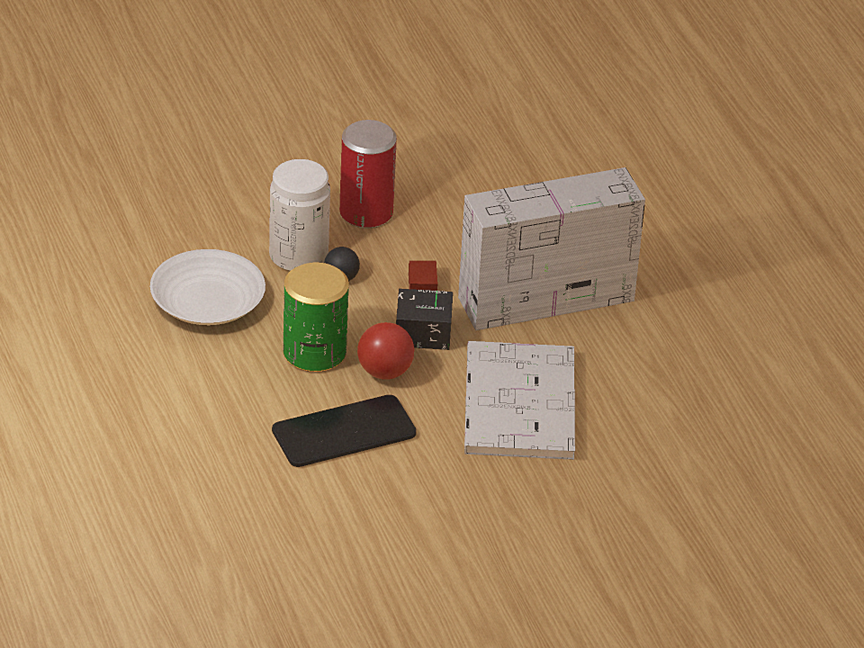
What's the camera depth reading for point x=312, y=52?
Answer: roughly 4.33 metres
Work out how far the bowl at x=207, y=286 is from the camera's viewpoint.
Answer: roughly 3.95 metres
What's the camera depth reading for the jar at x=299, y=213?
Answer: roughly 3.92 metres
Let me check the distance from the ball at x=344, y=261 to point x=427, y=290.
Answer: roughly 0.11 metres
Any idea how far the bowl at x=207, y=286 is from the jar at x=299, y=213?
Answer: roughly 0.14 metres
